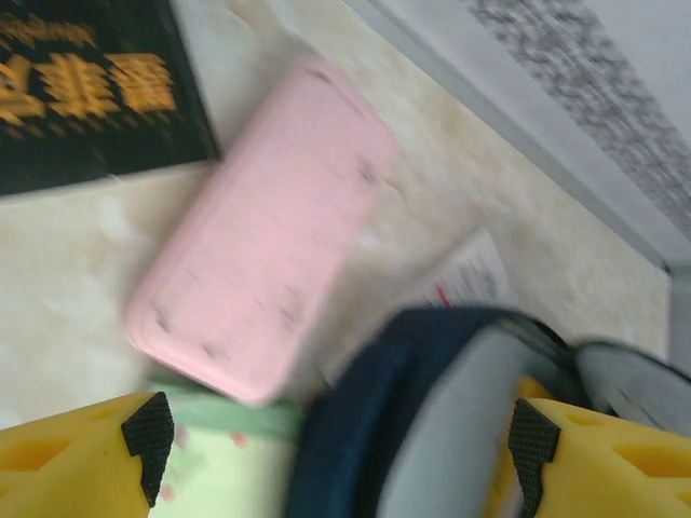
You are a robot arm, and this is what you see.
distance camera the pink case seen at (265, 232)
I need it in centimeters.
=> 23.3 centimeters
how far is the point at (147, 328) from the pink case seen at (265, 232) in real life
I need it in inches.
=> 3.0 inches
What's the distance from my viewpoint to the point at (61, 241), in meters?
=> 0.201 meters
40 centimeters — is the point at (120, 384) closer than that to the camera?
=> yes
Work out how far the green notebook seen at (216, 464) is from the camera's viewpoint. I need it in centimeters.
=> 22.8 centimeters
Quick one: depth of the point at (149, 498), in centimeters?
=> 8.5 centimeters
